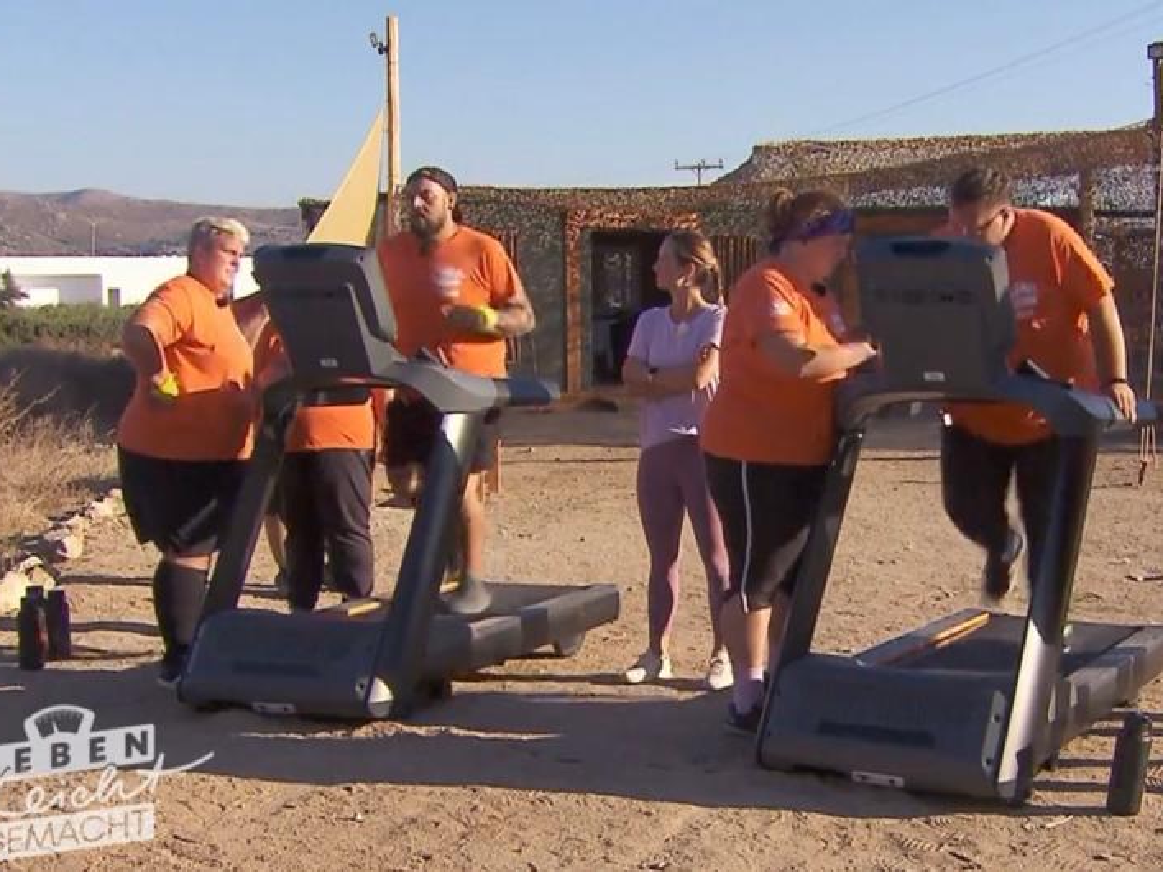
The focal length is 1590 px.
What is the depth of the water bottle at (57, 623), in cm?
615.6
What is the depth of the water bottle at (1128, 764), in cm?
432.8
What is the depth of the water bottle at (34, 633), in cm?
604.3
